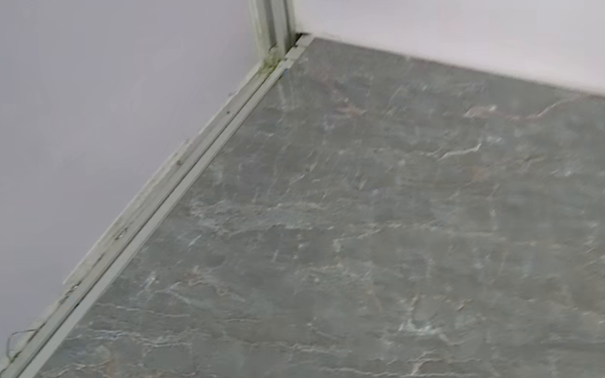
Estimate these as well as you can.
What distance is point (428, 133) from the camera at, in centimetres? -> 46.6 centimetres
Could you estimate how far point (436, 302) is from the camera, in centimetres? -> 32.8 centimetres
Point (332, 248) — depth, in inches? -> 14.8 inches
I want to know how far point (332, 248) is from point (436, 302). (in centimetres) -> 8.9 centimetres
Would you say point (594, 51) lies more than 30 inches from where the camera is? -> nope
